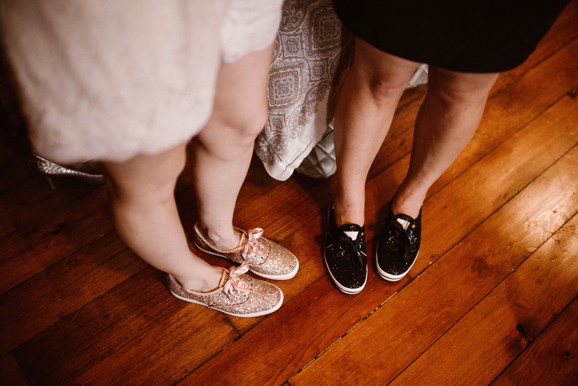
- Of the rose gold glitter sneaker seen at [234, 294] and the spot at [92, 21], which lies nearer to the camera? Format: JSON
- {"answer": "spot at [92, 21]"}
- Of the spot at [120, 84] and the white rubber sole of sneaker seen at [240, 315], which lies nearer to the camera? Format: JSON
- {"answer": "spot at [120, 84]"}
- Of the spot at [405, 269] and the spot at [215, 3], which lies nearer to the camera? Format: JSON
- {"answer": "spot at [215, 3]"}
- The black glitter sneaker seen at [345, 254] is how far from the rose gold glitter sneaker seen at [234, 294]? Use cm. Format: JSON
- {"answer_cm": 26.3}
